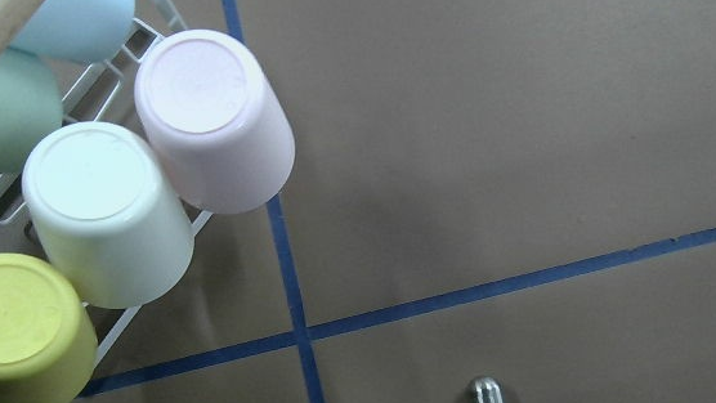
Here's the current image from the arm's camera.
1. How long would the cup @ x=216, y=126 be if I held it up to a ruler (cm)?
9.0 cm
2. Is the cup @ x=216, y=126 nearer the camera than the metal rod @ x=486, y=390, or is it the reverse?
the cup
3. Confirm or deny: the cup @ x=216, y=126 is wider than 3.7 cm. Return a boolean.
true
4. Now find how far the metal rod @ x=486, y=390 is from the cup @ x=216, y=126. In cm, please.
22.9 cm
